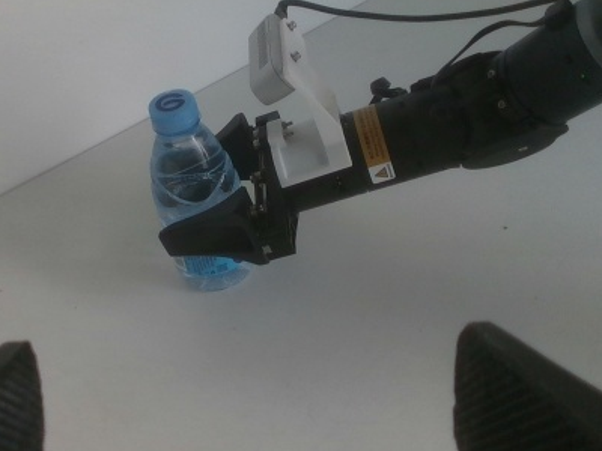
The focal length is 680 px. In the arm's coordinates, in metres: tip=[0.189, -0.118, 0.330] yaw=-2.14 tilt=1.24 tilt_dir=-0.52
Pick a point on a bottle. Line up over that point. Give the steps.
Bottle: pixel (188, 173)
Where the gripper would land: below the image
Gap right in the image: about -0.057 m
Gap up in the image: about 0.279 m
Image right, in the arm's axes = (cos(yaw), sin(yaw)) = (cos(-2.14), sin(-2.14)) = (-0.539, -0.842)
Image up, in the arm's axes = (-sin(yaw), cos(yaw)) = (0.842, -0.539)
Move = gap right * image right + gap up * image up = -0.057 * (-0.539, -0.842) + 0.279 * (0.842, -0.539) = (0.266, -0.102) m
Target = tip + move = (0.189, -0.118) + (0.266, -0.102) = (0.455, -0.220) m
Distance to move = sqrt(0.266^2 + (-0.102)^2) = 0.285 m
Lined up already (within 0.02 m)? 0.285 >= 0.02, so no
